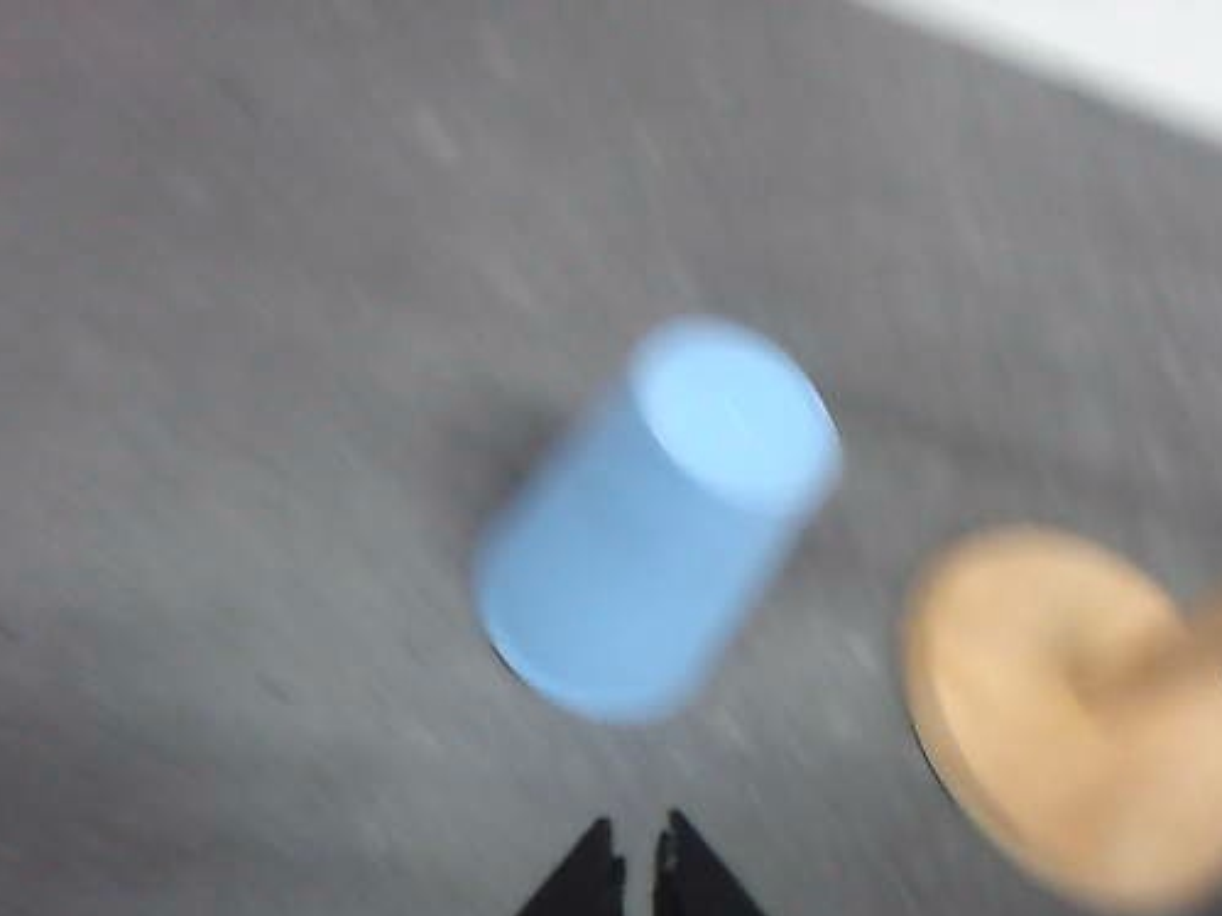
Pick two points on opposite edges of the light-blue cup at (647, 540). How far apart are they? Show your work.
Physical size ≈ 12.8 cm
Opposite edges: (530, 682), (795, 364)
Size in pixels = √((795 - 530)² + (682 - 364)²) = 414 px
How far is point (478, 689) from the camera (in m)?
0.350
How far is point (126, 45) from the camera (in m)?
0.435
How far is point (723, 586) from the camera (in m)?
0.319
